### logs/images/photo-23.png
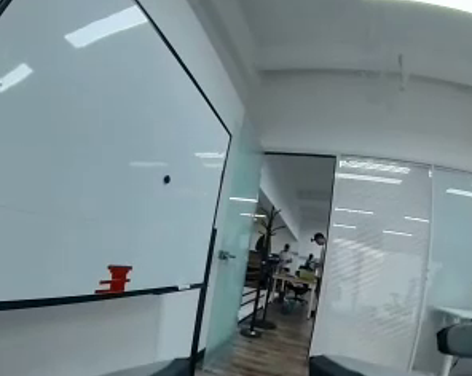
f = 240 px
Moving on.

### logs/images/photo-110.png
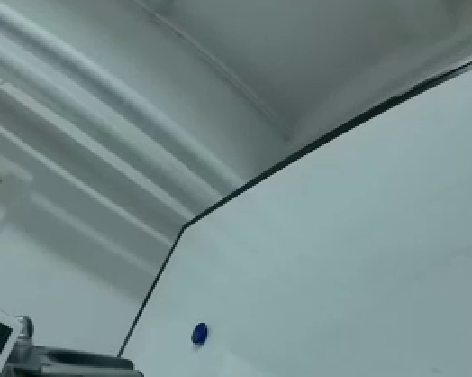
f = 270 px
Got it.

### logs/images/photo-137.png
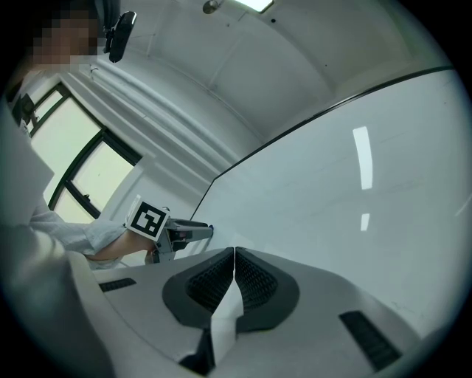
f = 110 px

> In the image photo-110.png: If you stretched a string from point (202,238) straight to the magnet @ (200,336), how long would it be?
0.28 m
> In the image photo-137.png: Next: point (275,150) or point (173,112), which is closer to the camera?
Point (275,150)
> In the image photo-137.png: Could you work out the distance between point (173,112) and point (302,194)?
1.05 m
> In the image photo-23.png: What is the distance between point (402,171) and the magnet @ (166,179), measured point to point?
2.61 m
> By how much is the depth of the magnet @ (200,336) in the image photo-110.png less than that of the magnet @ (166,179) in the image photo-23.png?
0.62 m
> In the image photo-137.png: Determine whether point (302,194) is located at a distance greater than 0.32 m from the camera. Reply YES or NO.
NO
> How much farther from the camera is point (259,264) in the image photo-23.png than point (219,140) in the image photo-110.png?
1.27 m
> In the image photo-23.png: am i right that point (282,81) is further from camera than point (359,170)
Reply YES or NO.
YES
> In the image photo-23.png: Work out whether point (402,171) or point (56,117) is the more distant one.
Point (402,171)
